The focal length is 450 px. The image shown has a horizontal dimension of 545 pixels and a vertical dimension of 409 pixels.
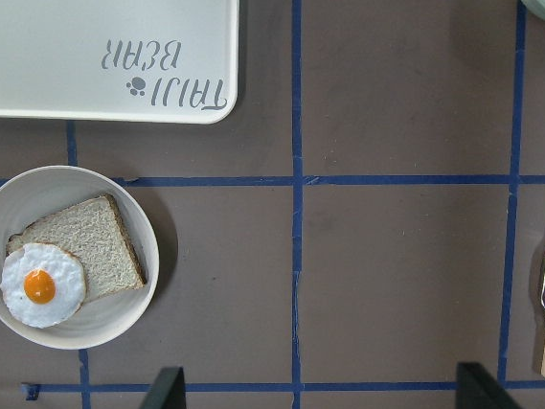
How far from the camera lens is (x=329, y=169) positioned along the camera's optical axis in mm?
487

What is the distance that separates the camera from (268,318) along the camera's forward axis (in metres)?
0.506

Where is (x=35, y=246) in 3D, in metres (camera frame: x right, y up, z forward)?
(-0.252, -0.045, 0.480)

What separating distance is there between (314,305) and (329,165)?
159 mm

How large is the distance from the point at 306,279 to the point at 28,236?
0.306 meters

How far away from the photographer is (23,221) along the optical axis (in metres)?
0.494

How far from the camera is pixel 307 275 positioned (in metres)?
0.499

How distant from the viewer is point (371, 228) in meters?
0.492

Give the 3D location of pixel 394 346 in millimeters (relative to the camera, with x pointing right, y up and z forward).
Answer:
(140, -163, 505)

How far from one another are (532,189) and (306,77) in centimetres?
27.7

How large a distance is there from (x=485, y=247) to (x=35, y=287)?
48.9 centimetres

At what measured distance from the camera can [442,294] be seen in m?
0.497

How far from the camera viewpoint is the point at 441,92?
1.557ft

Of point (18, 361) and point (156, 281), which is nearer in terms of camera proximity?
point (156, 281)

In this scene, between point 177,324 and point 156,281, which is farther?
point 177,324

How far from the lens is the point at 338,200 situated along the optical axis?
490mm
